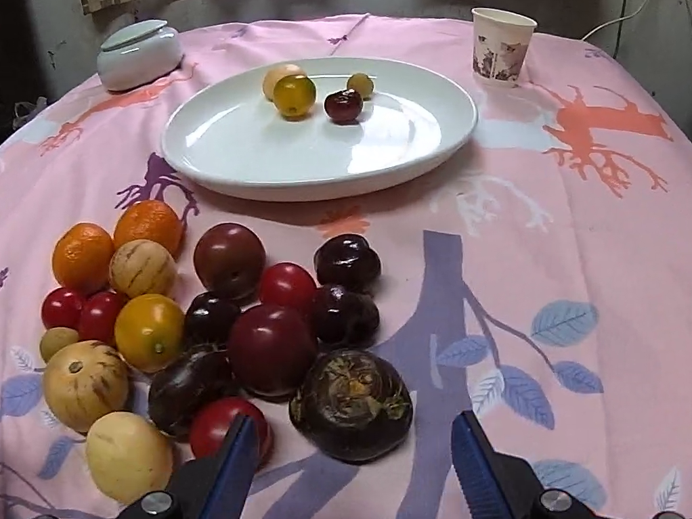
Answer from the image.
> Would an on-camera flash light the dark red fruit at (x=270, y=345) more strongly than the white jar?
yes
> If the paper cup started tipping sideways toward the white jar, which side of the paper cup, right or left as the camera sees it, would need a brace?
left
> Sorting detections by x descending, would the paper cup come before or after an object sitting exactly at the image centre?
before
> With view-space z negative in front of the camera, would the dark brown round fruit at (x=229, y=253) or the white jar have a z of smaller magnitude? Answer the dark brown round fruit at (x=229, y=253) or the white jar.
the dark brown round fruit
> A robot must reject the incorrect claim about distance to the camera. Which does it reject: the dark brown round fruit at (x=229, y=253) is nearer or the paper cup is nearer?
the paper cup is nearer
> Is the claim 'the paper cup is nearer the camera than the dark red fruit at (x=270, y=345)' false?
yes
